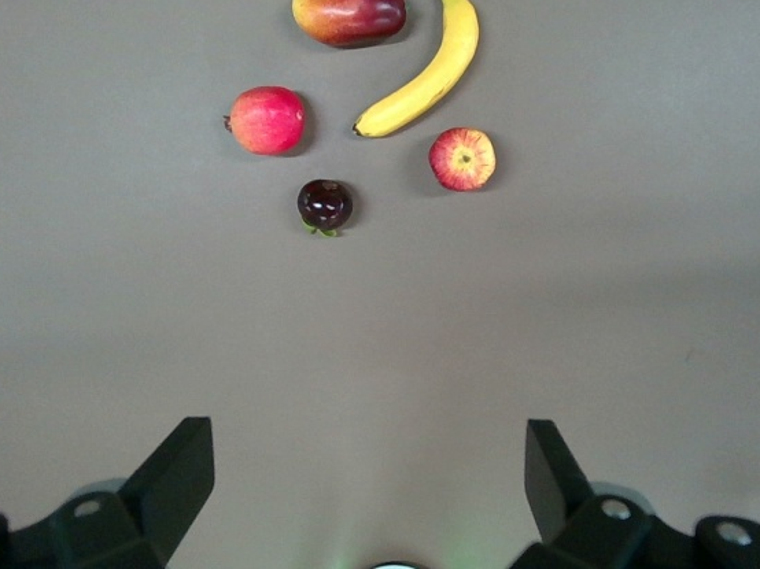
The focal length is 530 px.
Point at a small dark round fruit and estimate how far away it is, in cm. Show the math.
Pixel: (324, 204)
Edges: (298, 207), (353, 207)
Apparent size = 353 − 298 = 55 px
Real size ≈ 6.0 cm
Depth = focal length × real size / apparent size = 530 × 6.0 / 55 = 57.8 cm
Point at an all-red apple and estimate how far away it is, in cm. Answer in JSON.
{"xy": [268, 121], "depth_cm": 55.6}
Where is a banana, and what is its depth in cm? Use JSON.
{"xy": [430, 71], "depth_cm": 57.0}
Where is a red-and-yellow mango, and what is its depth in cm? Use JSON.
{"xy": [350, 11], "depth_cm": 54.5}
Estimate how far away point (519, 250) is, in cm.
63.0
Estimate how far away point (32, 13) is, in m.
0.619
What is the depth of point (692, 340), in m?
0.633
